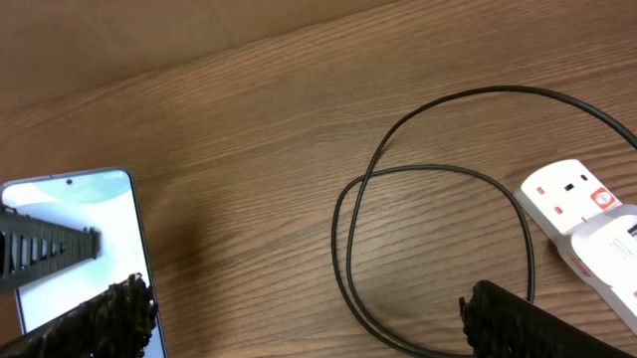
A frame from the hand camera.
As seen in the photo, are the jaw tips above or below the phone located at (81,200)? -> Below
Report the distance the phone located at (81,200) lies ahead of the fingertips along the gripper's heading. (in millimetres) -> 123 mm
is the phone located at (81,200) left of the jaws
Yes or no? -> Yes
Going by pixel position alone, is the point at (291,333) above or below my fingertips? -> Below
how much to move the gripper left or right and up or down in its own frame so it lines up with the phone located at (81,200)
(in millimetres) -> Left by 164 mm, down by 35 mm
